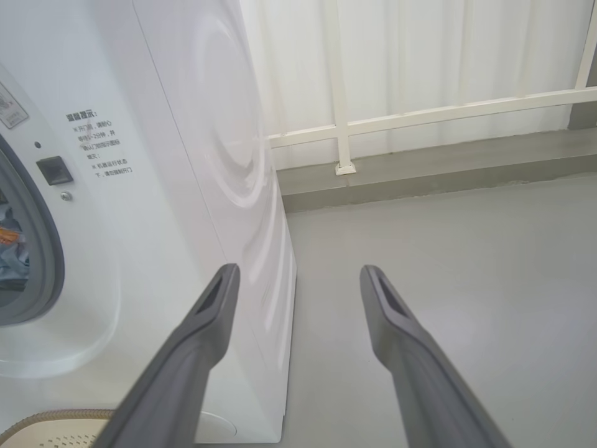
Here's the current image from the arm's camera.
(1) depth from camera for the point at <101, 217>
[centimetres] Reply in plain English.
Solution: The point at <101, 217> has a depth from the camera of 24.7 cm.
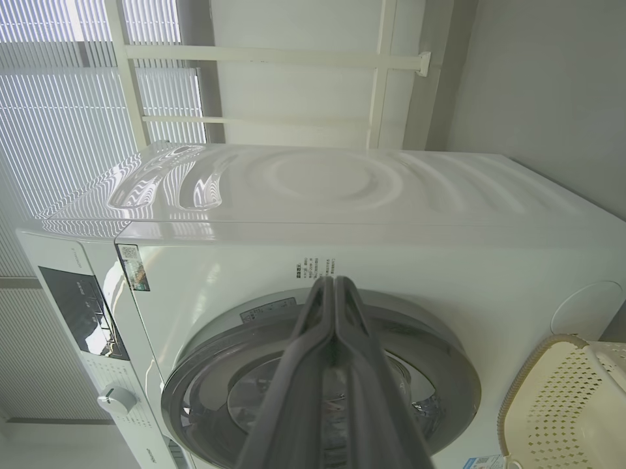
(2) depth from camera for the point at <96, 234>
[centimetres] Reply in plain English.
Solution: The point at <96, 234> has a depth from the camera of 38.8 cm.
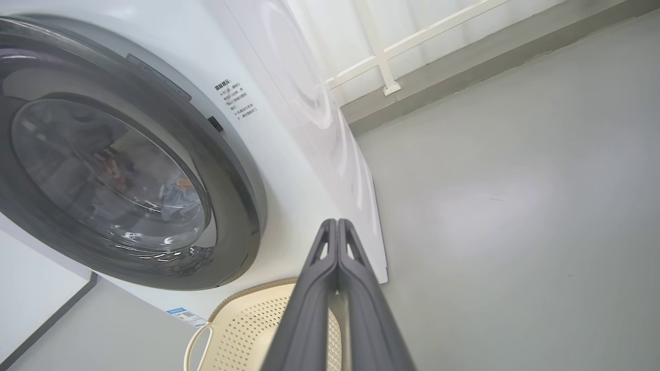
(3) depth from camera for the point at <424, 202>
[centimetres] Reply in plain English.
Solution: The point at <424, 202> has a depth from the camera of 71.1 cm.
